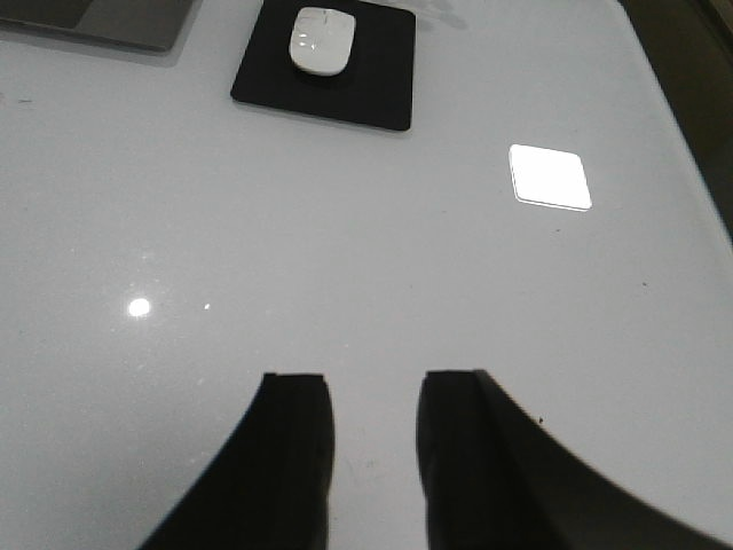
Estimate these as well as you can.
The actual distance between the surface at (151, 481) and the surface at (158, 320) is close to 0.10 m.
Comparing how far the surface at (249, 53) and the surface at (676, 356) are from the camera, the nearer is the surface at (676, 356).
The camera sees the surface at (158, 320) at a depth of 0.36 m.
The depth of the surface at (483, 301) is 0.41 m.
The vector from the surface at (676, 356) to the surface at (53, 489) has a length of 0.41 m.
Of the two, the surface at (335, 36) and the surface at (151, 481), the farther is the surface at (335, 36).
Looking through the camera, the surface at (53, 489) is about 0.30 m away.
